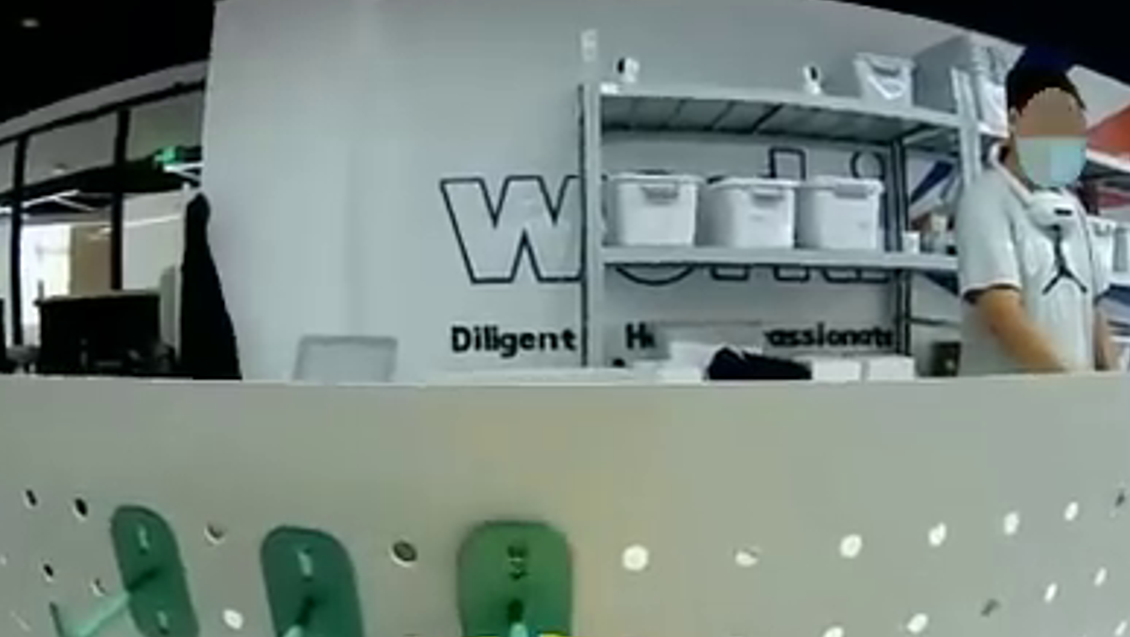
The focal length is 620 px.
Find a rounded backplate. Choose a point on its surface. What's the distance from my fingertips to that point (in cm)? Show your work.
Where the fingertips would meet: pixel (561, 600), depth ≈ 12.8 cm
Rounded backplate: pixel (515, 580), depth ≈ 12.8 cm
Ahead = object depth - fingertip depth = 12.8 - 12.8 = 0.0 cm
Right of the fingertips ≈ -1.0 cm
Down from the fingertips ≈ -0.5 cm
Straight-line distance = √(ahead² + right² + down²) = √(0.0² + (-1.0)² + (-0.5)²) = 1.1 cm
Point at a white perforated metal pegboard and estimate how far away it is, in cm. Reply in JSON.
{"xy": [854, 597], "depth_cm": 12.3}
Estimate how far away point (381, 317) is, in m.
2.656
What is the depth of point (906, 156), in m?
2.465
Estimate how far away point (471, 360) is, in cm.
268.9
